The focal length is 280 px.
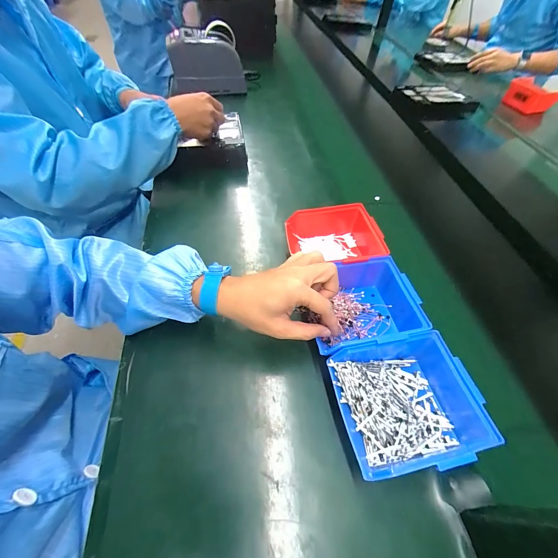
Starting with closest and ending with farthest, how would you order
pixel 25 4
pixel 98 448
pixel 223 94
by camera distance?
1. pixel 98 448
2. pixel 25 4
3. pixel 223 94

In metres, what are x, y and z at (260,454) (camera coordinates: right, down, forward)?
(-0.020, 0.191, 0.300)

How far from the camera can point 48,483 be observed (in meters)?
0.28

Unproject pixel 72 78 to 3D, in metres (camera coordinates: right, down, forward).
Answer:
(-0.425, -0.412, 0.568)

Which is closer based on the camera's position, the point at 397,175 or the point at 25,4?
the point at 25,4

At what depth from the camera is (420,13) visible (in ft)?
5.52

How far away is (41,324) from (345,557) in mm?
410

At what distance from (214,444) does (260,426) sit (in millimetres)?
53

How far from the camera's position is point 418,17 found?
1.71 meters

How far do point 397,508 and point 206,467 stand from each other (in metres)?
0.20

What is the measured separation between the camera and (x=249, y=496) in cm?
27.7

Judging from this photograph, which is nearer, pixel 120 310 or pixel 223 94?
pixel 120 310

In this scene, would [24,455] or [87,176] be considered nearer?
[24,455]

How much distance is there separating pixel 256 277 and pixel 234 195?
1.027 feet

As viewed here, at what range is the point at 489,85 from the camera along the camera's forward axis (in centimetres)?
116.4

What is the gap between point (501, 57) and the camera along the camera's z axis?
1.10m

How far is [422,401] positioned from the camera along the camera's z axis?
1.100ft

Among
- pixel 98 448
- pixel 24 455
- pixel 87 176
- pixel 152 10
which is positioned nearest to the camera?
pixel 24 455

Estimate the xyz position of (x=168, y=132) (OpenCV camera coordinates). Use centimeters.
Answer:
(-19.1, -25.3, 47.6)

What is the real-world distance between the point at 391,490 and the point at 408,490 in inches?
0.69

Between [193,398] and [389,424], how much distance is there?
0.23m

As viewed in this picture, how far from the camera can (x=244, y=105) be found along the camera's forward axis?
796 millimetres

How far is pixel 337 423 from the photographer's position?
12.92 inches
